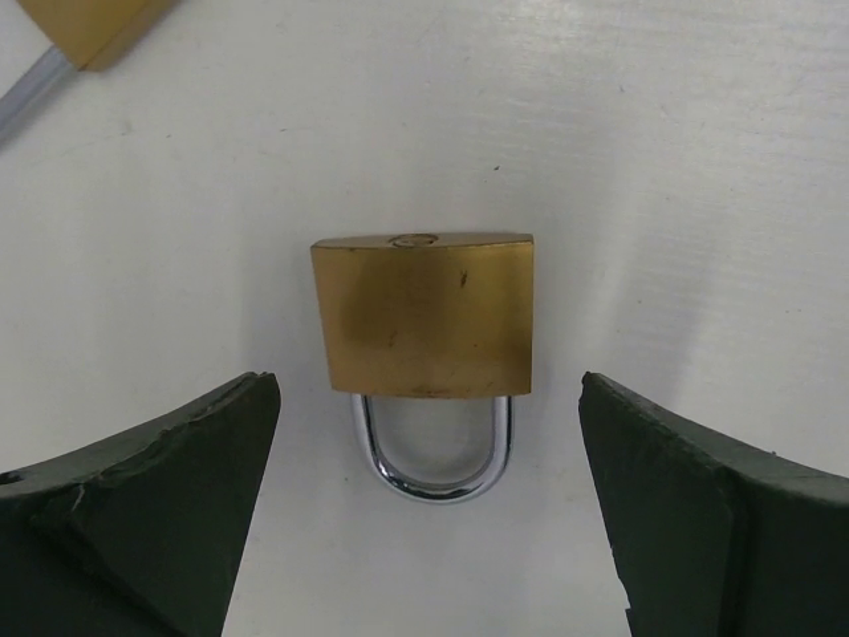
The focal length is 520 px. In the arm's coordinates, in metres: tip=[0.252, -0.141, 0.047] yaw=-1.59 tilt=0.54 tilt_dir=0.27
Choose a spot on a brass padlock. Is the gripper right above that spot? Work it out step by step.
Brass padlock: at (429, 312)
Going straight down, the gripper lands at: (434, 365)
Error right in the image ≈ -0.001 m
Error up in the image ≈ 0.018 m
Image right, in the arm's axes = (cos(yaw), sin(yaw)) = (cos(-1.59), sin(-1.59)) = (-0.019, -1.000)
Image up, in the arm's axes = (-sin(yaw), cos(yaw)) = (1.000, -0.019)
Move = error right * image right + error up * image up = -0.001 * (-0.019, -1.000) + 0.018 * (1.000, -0.019) = (0.018, 0.001) m
New position = tip + move = (0.252, -0.141) + (0.018, 0.001) = (0.270, -0.140) m
Distance to move = sqrt(0.018^2 + 0.001^2) = 0.018 m
Lined up (within 0.02 m)? 0.018 < 0.02, so yes
